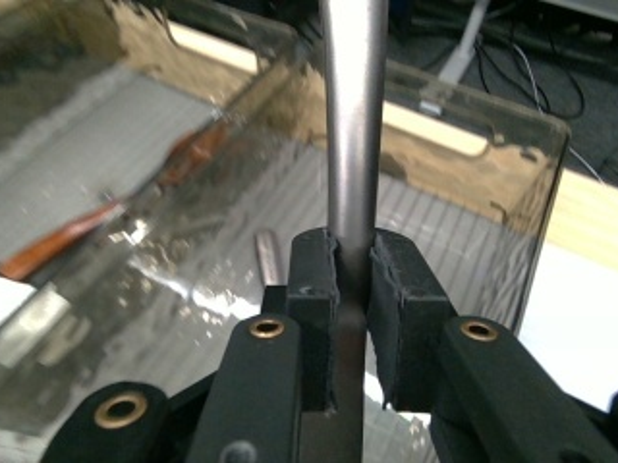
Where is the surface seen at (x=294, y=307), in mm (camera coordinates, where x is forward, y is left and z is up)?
(73, 3, -13)

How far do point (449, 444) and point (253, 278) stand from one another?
0.190m

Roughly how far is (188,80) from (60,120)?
0.331 feet

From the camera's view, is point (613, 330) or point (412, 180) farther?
point (412, 180)

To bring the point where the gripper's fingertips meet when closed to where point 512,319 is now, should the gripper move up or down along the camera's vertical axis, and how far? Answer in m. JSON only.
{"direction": "down", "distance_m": 0.028}

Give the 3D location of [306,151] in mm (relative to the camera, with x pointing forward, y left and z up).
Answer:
(308, 2, 59)

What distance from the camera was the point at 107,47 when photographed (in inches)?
13.94

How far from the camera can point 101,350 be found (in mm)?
213

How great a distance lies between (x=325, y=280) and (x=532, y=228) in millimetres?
161

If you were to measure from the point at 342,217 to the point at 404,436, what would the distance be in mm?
155

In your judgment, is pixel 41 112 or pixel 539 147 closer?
pixel 539 147

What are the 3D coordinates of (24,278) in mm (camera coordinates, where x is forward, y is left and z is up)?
(239, 164, -27)

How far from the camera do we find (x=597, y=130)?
50.08 inches

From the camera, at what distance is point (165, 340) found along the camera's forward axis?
228 millimetres

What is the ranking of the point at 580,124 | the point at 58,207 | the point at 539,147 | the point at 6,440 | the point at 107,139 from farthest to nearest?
the point at 580,124 → the point at 107,139 → the point at 58,207 → the point at 539,147 → the point at 6,440

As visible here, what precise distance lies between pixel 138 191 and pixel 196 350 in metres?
0.091

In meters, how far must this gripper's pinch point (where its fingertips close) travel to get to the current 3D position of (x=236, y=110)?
0.146

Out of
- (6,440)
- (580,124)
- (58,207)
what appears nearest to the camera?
(6,440)

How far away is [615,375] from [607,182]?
116.8cm

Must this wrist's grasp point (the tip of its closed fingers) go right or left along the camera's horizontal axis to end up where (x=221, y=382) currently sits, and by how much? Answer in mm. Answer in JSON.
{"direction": "left", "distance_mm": 20}

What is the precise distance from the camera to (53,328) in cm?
17.4

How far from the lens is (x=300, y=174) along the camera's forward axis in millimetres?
295

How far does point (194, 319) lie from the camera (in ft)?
0.770

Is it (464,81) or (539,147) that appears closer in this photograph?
(539,147)

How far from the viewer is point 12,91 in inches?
11.79

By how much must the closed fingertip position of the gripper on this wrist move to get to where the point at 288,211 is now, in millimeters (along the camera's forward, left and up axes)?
(165, 22, 20)

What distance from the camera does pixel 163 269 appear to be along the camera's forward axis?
0.231 meters
